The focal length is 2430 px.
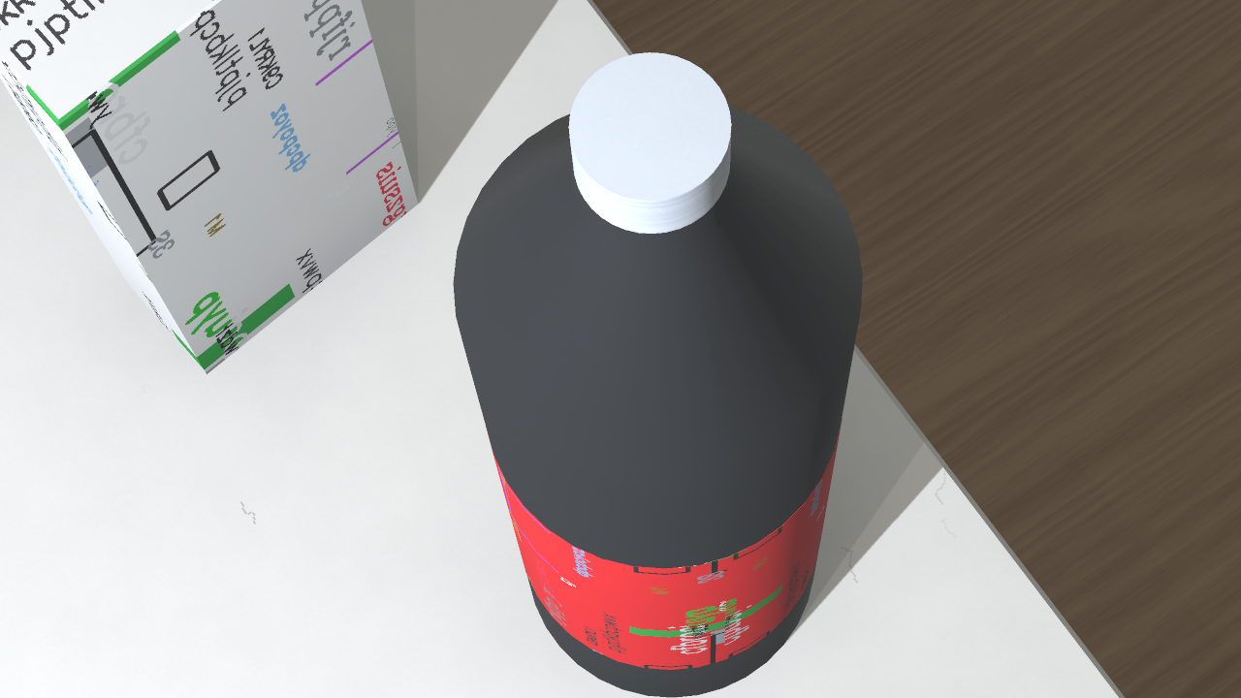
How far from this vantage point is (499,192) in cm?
51.4

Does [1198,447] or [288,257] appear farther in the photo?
[1198,447]

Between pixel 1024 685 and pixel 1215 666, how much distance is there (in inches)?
29.44

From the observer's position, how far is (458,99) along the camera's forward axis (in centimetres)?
79.4

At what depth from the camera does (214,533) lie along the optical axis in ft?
2.45

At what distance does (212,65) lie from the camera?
2.034 feet

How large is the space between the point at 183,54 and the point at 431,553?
20.0 centimetres

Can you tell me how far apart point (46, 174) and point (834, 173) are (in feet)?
2.69

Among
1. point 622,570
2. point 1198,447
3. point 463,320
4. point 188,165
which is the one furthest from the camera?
point 1198,447

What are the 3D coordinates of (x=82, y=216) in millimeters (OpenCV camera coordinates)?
(-174, -43, 785)

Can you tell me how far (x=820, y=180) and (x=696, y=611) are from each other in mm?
148

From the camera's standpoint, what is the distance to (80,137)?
1.969ft

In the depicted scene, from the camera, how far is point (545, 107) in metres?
0.79

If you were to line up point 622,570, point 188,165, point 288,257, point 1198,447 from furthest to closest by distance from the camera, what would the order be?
point 1198,447 > point 288,257 > point 188,165 > point 622,570

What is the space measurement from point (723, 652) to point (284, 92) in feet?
0.65

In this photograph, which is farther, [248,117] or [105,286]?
[105,286]

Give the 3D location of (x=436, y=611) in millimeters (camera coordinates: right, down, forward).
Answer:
(-56, 80, 737)

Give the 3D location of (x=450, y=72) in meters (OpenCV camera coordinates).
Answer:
(-0.056, -0.091, 0.798)

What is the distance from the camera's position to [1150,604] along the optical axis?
1.44 m

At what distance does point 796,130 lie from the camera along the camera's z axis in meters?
1.55

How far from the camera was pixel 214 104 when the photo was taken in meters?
0.64

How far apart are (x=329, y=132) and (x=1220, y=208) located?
950 mm

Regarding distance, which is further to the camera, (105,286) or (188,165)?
(105,286)
